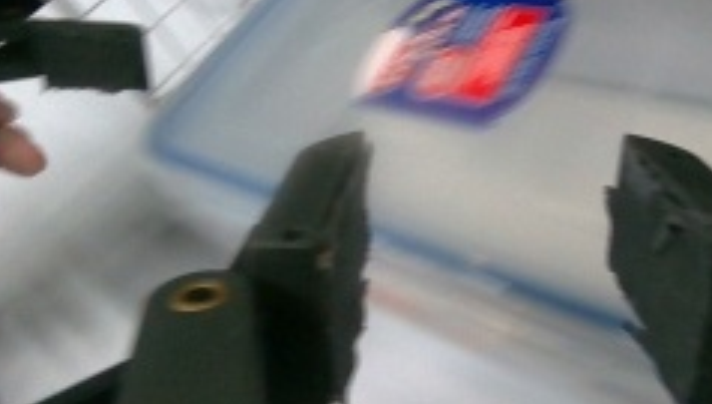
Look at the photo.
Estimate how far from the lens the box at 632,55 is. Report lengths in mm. Approximately 240 mm.
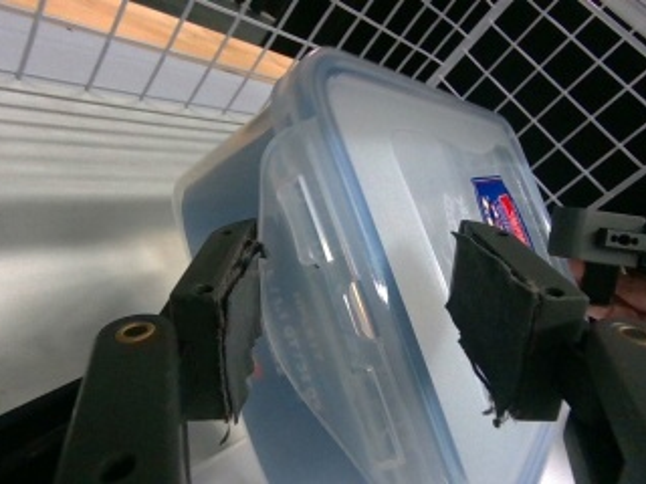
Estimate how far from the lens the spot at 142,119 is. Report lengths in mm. Approximately 197 mm.
